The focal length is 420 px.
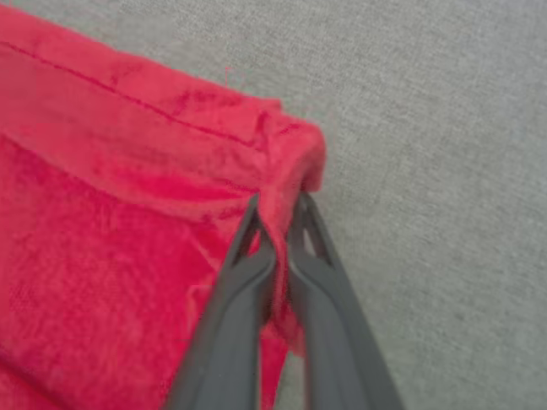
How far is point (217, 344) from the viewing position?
0.066 metres

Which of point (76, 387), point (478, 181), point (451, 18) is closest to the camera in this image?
point (76, 387)

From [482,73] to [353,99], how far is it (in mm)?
66

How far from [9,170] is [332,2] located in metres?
0.167

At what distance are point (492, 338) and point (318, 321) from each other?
0.118 metres

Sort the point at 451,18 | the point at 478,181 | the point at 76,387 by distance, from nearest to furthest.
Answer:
the point at 76,387 → the point at 478,181 → the point at 451,18

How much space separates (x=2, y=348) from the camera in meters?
0.149

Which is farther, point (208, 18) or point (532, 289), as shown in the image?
point (208, 18)

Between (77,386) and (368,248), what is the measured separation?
0.116 metres

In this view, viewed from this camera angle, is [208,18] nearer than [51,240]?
No

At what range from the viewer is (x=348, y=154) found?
175 mm

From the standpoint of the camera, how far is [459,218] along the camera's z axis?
0.553ft

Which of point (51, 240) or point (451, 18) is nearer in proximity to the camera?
point (51, 240)

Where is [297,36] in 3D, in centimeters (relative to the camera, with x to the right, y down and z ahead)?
(1.1, -8.1, 19.4)

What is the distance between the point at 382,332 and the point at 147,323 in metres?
0.085

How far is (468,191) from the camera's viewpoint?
0.172 metres

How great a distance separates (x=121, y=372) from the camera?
146 mm

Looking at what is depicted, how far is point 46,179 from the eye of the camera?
0.543 feet

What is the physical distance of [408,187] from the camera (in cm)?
17.2

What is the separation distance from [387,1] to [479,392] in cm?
18.1

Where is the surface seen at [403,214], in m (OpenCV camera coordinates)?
(0.052, 0.004, 0.168)

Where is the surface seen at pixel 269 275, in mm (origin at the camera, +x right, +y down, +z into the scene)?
(-1, 13, 78)

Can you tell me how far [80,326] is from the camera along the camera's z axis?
0.150 metres
